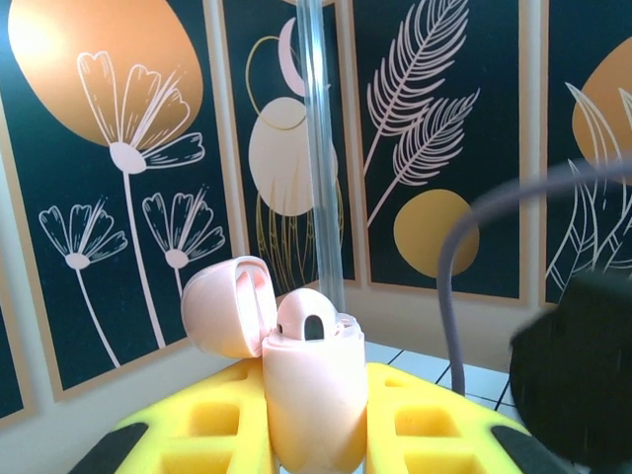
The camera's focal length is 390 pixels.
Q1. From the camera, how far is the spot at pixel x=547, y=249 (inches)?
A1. 26.2

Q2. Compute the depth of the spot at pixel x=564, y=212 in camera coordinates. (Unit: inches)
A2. 25.2

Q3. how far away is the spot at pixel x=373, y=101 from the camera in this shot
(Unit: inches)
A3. 31.8

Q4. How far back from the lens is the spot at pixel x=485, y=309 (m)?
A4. 0.747

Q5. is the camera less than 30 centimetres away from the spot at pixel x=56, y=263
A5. No

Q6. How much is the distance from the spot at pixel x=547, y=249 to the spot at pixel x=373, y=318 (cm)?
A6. 39.4

